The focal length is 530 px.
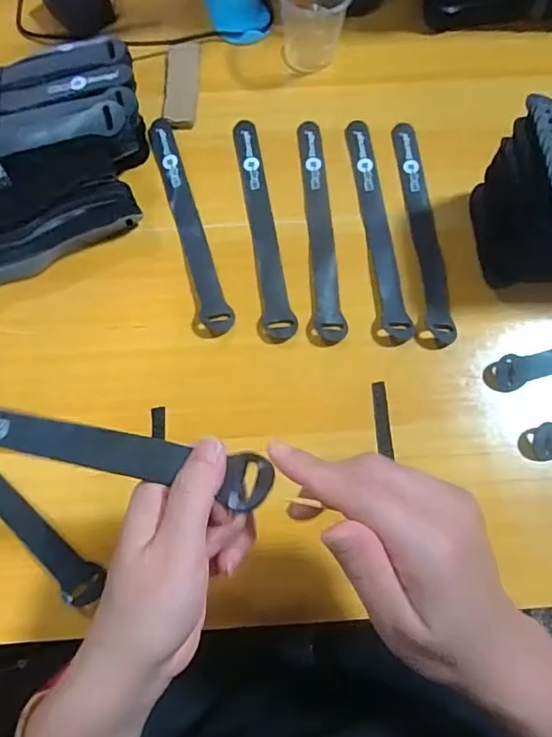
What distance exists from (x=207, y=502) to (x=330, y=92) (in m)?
0.415

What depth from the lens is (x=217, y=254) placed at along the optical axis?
0.423 meters

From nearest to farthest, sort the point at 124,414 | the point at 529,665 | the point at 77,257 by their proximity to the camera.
1. the point at 529,665
2. the point at 124,414
3. the point at 77,257

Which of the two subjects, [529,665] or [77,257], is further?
[77,257]

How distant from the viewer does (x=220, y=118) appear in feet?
1.553

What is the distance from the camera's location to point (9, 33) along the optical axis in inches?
20.40

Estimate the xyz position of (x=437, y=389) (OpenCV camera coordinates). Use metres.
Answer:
(0.120, 0.016, 0.392)

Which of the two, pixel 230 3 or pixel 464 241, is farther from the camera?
pixel 230 3

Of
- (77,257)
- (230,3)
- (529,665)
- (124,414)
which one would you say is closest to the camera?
(529,665)

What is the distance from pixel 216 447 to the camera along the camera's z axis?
24.3 cm

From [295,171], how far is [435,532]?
1.121ft

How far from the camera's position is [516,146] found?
14.31 inches

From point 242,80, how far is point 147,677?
1.589 ft

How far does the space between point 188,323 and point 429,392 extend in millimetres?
190

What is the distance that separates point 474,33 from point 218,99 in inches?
10.48

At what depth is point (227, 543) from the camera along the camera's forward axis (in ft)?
0.834

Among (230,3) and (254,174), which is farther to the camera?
(230,3)

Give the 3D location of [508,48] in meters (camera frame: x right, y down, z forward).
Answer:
(0.224, -0.307, 0.505)

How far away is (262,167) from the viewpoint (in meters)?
0.453

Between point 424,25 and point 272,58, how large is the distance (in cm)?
16.1

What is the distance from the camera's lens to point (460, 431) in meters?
0.382

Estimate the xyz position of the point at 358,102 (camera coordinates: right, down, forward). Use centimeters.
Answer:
(7.6, -24.6, 48.6)

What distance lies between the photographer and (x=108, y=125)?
405 millimetres
